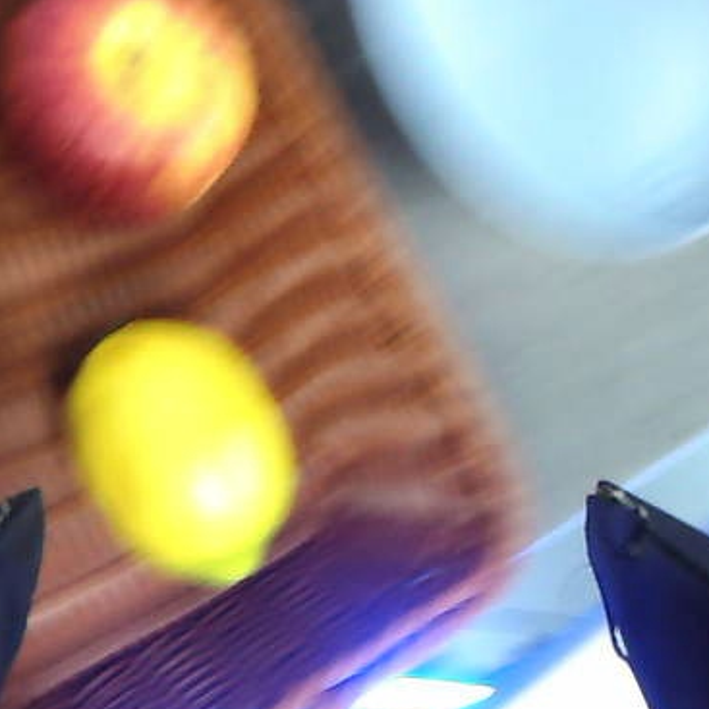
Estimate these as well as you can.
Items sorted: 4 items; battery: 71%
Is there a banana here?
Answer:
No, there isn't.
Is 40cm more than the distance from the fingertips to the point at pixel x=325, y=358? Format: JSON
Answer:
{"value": true}
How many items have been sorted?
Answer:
4 items
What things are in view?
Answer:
A lemon, a red and yellow round fruit, a brown board or tray, a pale blue dish and two dark gripper tips.
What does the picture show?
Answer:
A blurry close-up shows a yellow lemon and a red and yellow fruit on a brown wooden-looking surface, with a pale blue dish nearby and dark gripper tips at the edges.
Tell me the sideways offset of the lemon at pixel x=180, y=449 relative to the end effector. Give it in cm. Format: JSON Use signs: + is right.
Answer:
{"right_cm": -3.7}
